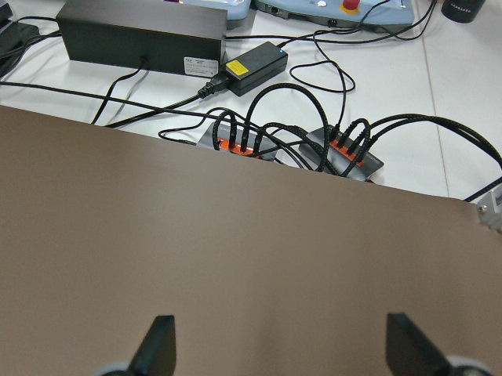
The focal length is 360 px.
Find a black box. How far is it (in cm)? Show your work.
Position in the image: (180, 37)
Endpoints: (58, 22), (224, 44)
Size in the image = sqrt((224 - 58)**2 + (44 - 22)**2) = 167 px
Actual size ~ 21.7 cm
Depth = focal length * actual size / size in the image = 360 * 21.7 / 167 = 46.8 cm
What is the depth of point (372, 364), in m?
0.269
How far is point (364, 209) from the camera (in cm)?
35.6
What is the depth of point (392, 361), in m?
0.149
